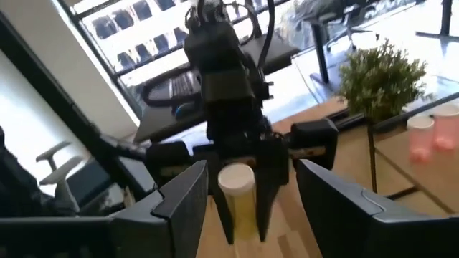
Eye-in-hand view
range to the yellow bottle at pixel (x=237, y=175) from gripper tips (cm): 7.0
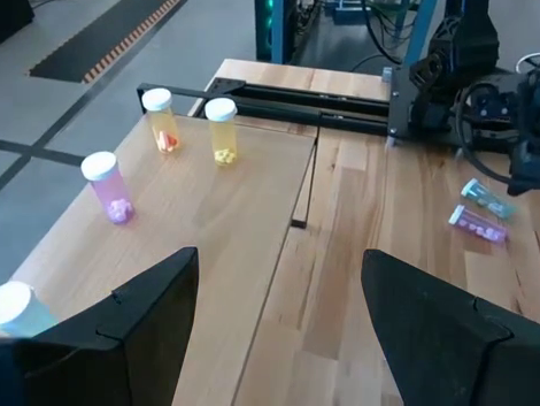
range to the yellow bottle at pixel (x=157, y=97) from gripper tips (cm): 27.6
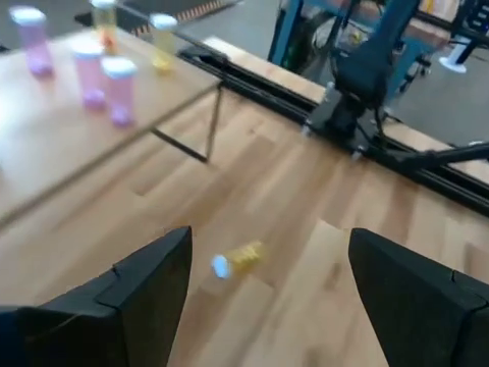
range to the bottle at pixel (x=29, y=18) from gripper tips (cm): 35.6
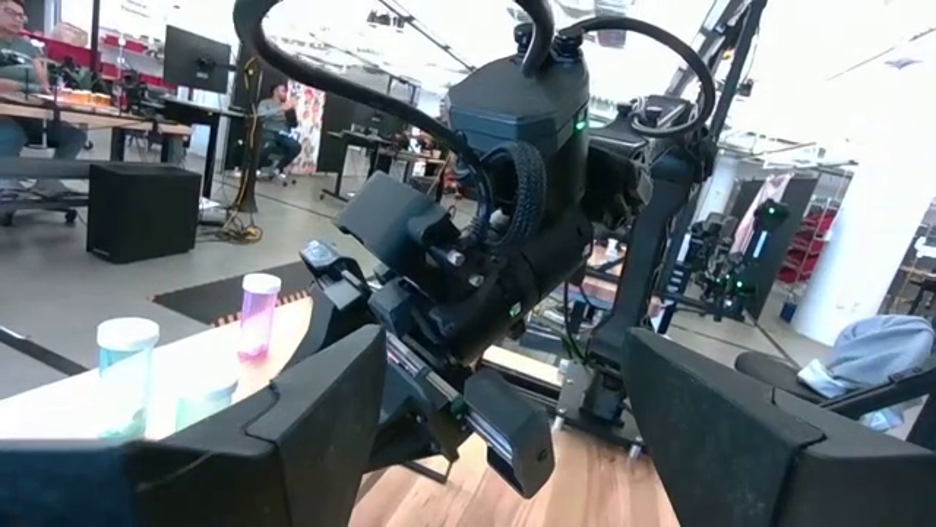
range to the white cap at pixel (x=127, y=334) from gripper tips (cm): 23.2
